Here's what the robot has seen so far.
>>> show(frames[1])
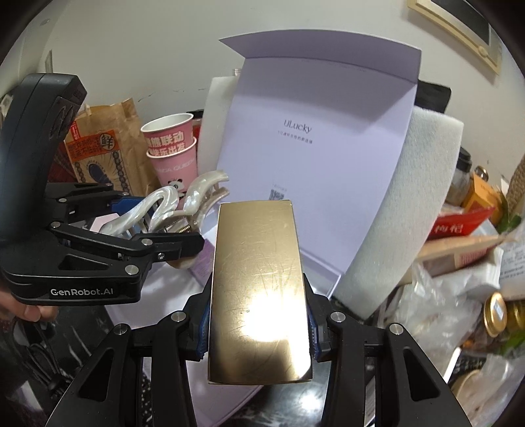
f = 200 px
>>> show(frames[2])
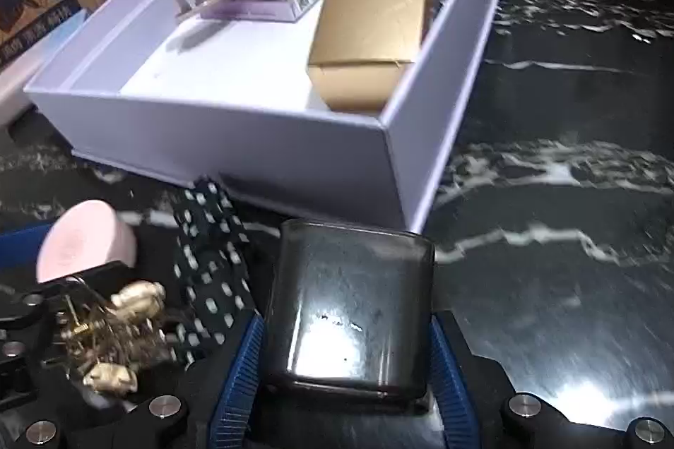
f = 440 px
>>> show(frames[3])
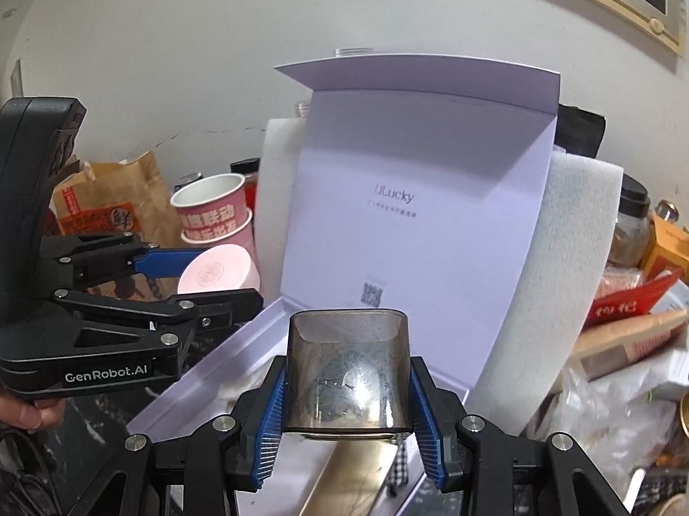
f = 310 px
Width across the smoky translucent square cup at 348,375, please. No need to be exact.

4 cm

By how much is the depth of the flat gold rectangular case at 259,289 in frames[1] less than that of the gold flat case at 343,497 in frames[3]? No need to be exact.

9 cm

